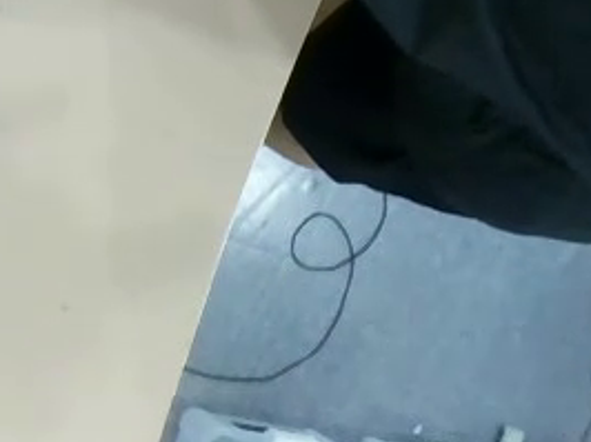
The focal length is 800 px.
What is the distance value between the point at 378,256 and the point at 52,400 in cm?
119.3

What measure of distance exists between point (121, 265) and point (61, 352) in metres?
0.07

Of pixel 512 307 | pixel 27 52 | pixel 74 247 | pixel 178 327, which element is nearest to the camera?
pixel 27 52

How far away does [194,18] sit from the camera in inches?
21.14

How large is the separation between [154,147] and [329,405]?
124.0 cm

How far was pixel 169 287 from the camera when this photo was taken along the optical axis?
56.3 cm

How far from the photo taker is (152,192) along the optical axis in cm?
54.7

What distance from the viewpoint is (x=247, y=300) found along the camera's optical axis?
61.72 inches

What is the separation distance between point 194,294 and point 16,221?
0.452ft

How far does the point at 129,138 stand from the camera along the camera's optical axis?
1.748 feet

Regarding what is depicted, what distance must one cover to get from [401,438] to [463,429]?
7.04 inches

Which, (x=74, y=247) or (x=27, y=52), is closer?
(x=27, y=52)

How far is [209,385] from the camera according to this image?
5.124 ft

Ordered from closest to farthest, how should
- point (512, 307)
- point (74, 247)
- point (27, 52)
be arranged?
point (27, 52)
point (74, 247)
point (512, 307)

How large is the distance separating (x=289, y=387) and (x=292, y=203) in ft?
1.25

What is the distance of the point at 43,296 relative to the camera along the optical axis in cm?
52.5

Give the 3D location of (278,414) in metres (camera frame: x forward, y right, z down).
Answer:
(1.637, -0.040, 0.393)

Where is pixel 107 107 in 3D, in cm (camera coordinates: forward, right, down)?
(52.3, -12.5, -7.5)

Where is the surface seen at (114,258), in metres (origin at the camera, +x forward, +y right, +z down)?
(0.542, -0.123, 0.024)

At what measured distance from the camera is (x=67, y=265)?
52.9 centimetres

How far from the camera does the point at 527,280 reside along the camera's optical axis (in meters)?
1.88

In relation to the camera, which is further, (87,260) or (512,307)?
(512,307)
